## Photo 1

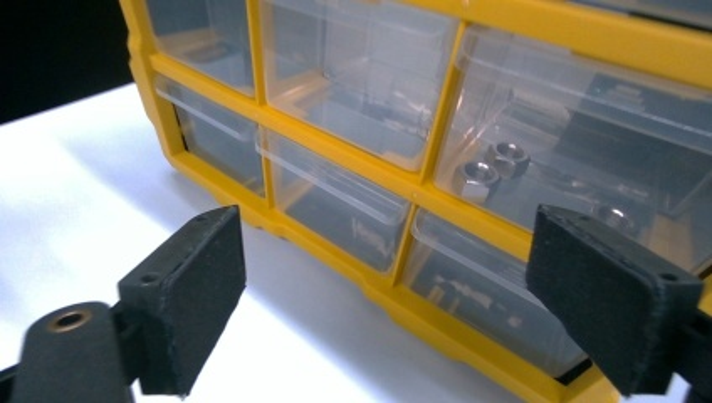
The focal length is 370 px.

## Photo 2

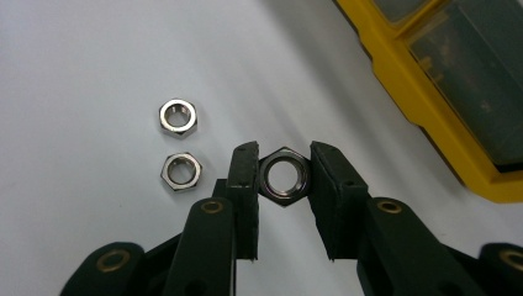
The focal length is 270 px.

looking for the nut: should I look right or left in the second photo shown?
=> left
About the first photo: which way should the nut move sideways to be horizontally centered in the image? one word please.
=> left
